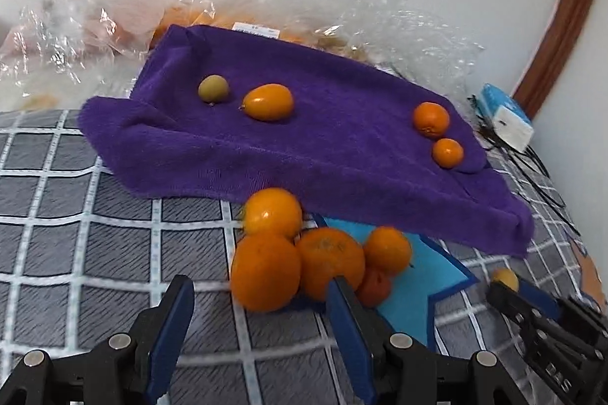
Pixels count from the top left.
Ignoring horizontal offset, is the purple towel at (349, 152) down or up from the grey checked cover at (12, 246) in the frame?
up

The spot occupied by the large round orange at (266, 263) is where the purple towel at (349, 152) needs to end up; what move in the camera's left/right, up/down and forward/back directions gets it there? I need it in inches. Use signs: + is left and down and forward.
3, 3, -4

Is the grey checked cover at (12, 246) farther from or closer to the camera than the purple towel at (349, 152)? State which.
closer

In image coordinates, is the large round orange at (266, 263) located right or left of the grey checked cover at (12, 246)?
right

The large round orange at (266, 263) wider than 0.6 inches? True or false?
True.

